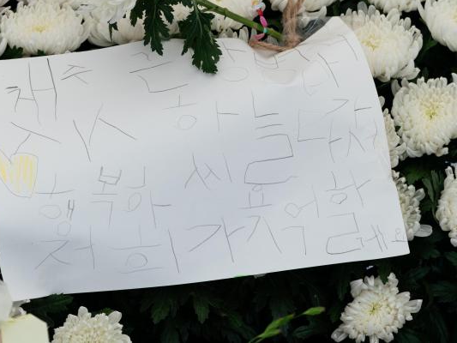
How far does the white chrysanthemum flower @ column 44, row 28 sit from the white paper note @ column 182, row 162? (in mm) 160 mm
Along whichever side is longest, how long is the white chrysanthemum flower @ column 44, row 28? (in mm) 66 mm
Distance of the green stem @ column 234, row 16 from the lens? (in mm) 901 mm
